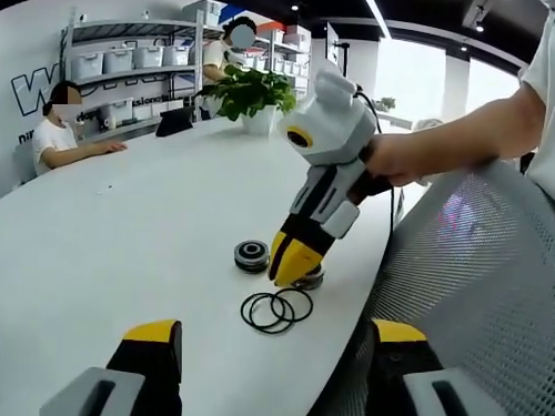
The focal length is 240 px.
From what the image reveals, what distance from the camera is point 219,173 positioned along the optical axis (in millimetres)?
547

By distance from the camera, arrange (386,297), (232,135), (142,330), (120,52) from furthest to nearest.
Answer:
(120,52) → (232,135) → (386,297) → (142,330)

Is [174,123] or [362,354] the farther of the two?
[174,123]

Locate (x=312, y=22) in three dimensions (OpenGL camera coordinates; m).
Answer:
(0.788, 4.418, -4.235)

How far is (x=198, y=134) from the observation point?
0.968 meters

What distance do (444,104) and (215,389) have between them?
6.063 meters

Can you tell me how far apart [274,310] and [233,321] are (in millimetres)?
43

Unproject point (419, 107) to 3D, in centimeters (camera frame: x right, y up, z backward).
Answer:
(326.4, 239.3, -436.7)

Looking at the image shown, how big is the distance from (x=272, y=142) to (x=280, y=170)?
0.297 metres

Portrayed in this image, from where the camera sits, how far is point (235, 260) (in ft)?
0.883

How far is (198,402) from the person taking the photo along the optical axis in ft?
0.427

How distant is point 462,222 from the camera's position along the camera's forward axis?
20.1 centimetres

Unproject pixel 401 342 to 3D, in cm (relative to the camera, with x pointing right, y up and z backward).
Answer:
(5.1, -5.5, -7.5)

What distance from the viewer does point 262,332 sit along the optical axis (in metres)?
0.198

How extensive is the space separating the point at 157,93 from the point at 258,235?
308.7 cm

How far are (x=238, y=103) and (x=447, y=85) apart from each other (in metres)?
5.578

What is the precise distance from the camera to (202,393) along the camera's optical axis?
13.8cm

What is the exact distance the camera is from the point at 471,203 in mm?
201

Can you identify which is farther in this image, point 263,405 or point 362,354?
point 362,354

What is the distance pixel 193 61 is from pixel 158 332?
3.012 metres

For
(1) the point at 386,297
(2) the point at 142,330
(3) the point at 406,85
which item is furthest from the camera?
(3) the point at 406,85

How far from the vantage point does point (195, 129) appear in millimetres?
1099

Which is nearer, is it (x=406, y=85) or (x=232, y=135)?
(x=232, y=135)
